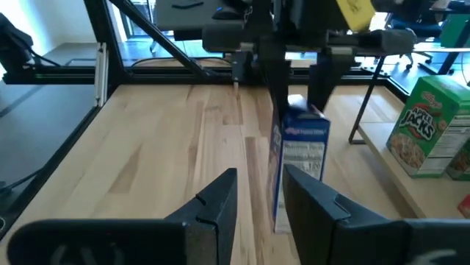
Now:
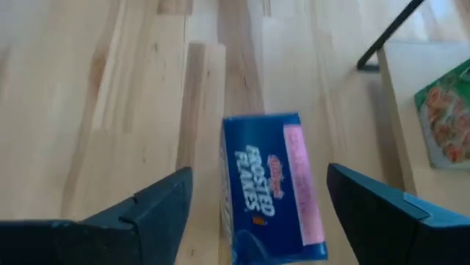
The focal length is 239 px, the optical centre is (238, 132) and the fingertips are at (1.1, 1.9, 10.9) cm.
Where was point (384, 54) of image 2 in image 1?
[361, 129]
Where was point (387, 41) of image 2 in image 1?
[360, 122]
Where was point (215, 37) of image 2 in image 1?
[259, 134]
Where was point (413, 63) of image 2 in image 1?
[379, 131]
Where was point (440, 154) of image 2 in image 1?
[410, 167]
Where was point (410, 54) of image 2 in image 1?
[376, 128]
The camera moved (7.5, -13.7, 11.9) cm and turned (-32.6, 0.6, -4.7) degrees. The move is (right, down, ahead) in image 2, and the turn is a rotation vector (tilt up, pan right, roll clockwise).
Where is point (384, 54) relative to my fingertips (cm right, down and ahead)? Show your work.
Same point in image 1: (361, 129)
Lens distortion: small
Corrected for the turn = (361, 129) rotated by (32.6, -0.6, 4.7) degrees = (386, -11)
Shift in y = -11 - 54 = -65 px
Pixels from centre = -11 - 132 = -143 px
Depth = (focal length · move down - pixels from centre · move ahead) / shift = (239 · (-13.7) - (-143) · 11.9) / (-65) = (-3274.3 - (-1701.7)) / (-65) = -1572.6 / (-65) = 24.2 cm
Right of the camera ≈ 14.9 cm
Down from the camera ≈ -8.0 cm
From the fingertips = (right, down, depth) - fingertips = (14.9, -8.0, 24.2) - (1.1, 1.9, 10.9) = (13.8, -9.9, 13.3) cm
Between the fingers? no
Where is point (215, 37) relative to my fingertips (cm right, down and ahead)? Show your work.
Same point in image 1: (259, 134)
Lens distortion: small
Corrected for the turn = (259, 134) rotated by (32.6, -0.6, 4.7) degrees = (266, -16)
Shift in y = -16 - 37 = -53 px
Pixels from centre = -16 - 132 = -148 px
Depth = (focal length · move down - pixels from centre · move ahead) / shift = (239 · (-13.7) - (-148) · 11.9) / (-53) = (-3274.3 - (-1761.2)) / (-53) = -1513.1 / (-53) = 28.5 cm
Right of the camera = (x - centre x) · depth / focal length = (215 - 238) · 28.5 / 239 = -2.7 cm
Down from the camera = (y - centre y) · depth / focal length = (37 - 132) · 28.5 / 239 = -11.3 cm
From the fingertips = (right, down, depth) - fingertips = (-2.7, -11.3, 28.5) - (1.1, 1.9, 10.9) = (-3.8, -13.2, 17.6) cm
Between the fingers? no
